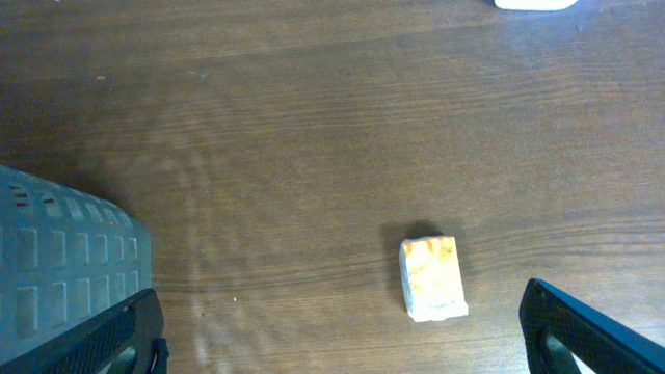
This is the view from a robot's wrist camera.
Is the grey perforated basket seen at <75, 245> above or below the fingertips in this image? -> above
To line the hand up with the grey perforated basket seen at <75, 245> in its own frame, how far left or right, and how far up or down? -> 18.6 cm to the left / 7.1 cm down
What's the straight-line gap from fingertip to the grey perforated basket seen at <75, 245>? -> roughly 23.5 cm
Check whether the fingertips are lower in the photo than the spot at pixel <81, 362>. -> no
